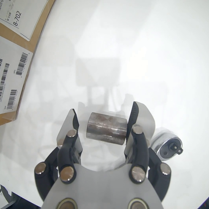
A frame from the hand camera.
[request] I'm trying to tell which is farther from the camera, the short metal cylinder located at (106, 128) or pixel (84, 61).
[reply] Pixel (84, 61).
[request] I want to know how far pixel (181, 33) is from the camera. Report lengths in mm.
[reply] 123 millimetres.
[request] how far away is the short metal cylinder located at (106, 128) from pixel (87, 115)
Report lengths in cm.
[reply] 5.5 centimetres.
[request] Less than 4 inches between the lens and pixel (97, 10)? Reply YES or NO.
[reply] NO.
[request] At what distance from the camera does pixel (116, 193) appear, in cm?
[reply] 4.8 centimetres.
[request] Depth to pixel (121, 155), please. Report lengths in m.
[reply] 0.162 metres.
